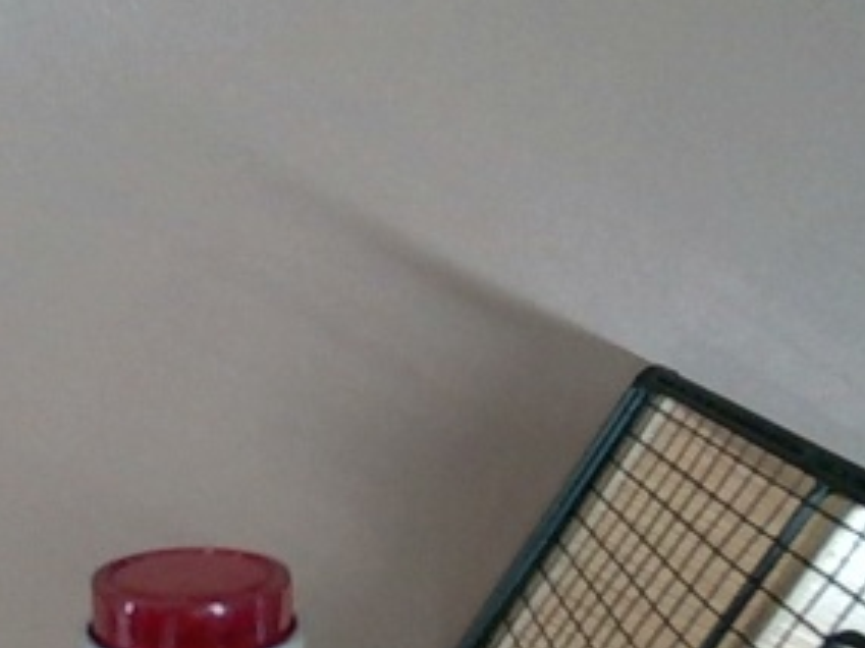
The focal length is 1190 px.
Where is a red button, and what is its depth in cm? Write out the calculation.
Pixel: (160, 603)
Edge pixels: (93, 605), (291, 605)
Size in the image = 291 − 93 = 198 px
True size ≈ 2.2 cm
Depth = focal length × true size / size in the image = 1190 × 2.2 / 198 = 13.2 cm
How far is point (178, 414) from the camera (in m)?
0.464
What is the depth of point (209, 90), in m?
0.433
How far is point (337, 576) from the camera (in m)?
0.483
